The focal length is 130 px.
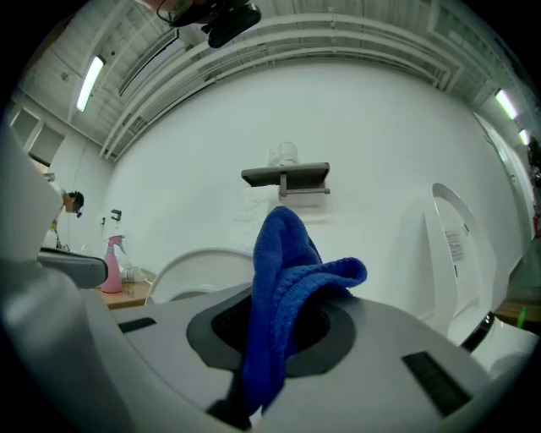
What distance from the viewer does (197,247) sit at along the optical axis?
52.2cm

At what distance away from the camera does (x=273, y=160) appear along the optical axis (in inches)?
16.70

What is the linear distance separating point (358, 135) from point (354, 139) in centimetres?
3.9

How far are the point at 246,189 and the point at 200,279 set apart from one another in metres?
0.32

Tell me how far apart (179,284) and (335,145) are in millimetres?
691

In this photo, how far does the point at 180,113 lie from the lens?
3.340 ft

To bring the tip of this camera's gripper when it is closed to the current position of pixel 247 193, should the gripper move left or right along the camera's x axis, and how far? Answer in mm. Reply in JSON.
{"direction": "left", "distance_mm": 81}

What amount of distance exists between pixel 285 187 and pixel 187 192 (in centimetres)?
56.0

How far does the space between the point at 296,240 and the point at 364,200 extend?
0.46 metres

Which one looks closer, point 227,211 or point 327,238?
point 327,238

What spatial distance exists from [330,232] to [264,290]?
39.7cm

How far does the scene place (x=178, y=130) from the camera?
87.2 centimetres

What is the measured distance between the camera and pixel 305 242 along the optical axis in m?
0.10

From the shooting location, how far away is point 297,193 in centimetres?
43.1

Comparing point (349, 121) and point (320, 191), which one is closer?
point (320, 191)

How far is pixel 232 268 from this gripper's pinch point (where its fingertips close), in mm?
61

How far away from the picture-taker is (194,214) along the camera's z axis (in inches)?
22.40

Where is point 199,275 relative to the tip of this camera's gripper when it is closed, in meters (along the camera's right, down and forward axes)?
(-0.097, 0.027, 0.049)

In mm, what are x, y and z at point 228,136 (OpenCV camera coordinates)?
(-270, -487, 662)

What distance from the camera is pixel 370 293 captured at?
330mm

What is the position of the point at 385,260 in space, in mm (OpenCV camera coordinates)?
(384, 148, 345)

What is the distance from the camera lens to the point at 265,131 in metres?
0.61

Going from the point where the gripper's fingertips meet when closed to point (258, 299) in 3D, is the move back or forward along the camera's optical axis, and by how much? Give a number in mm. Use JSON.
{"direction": "back", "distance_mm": 29}

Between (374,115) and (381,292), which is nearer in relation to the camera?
(381,292)

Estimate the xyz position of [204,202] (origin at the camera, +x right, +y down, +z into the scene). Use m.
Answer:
(-0.335, -0.076, 0.573)
